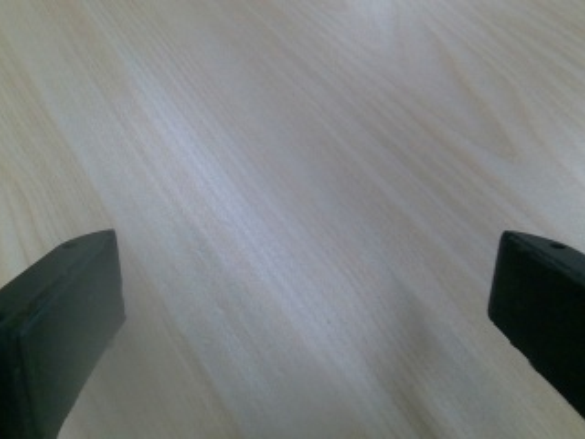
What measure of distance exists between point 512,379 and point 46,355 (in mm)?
121

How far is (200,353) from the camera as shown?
11.2 cm

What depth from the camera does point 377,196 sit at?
0.139 m

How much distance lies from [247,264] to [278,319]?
0.019 m

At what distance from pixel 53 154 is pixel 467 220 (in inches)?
5.63

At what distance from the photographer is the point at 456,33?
6.89 inches

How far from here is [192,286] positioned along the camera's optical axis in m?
0.119

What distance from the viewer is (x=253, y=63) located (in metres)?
0.157

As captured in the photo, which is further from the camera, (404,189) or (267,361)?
(404,189)

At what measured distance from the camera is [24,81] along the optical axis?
0.142m

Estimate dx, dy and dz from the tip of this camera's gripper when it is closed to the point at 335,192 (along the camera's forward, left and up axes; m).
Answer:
(0.025, -0.012, 0.015)

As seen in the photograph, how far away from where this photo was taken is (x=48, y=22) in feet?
0.507

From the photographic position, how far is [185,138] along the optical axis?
0.459 ft

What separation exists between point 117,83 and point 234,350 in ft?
0.352

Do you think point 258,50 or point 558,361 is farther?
point 258,50

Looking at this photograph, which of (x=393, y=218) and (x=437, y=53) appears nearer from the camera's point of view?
(x=393, y=218)

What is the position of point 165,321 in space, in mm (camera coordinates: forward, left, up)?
(114, 37, -30)

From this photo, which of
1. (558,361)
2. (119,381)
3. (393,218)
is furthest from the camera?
(393,218)

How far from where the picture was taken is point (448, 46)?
0.562ft

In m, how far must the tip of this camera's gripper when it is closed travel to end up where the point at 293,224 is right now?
0.019

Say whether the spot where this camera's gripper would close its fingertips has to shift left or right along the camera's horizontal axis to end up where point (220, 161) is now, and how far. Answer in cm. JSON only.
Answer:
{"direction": "left", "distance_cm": 2.8}

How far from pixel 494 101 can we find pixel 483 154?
27 mm

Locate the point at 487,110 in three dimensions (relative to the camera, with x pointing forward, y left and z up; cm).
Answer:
(15.9, -7.6, 4.3)

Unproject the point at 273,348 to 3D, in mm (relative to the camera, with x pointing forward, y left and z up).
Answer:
(114, 6, -37)

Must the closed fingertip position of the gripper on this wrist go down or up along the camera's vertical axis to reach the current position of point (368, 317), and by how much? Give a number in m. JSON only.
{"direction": "down", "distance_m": 0.023}

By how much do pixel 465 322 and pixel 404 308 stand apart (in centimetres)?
1.9

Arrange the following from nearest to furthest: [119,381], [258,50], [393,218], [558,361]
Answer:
[558,361] → [119,381] → [393,218] → [258,50]
